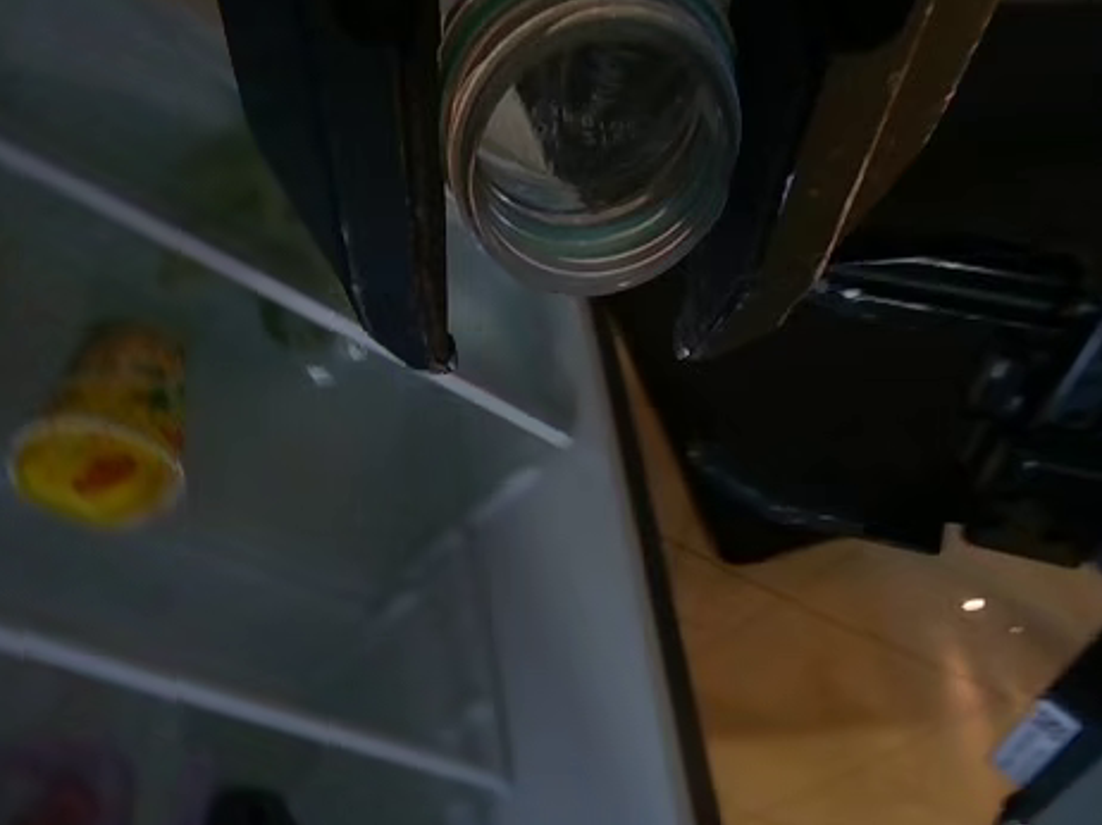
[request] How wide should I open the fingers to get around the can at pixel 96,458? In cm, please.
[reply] 7.5 cm
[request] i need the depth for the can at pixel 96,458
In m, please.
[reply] 0.530 m
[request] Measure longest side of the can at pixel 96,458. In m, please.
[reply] 0.116 m
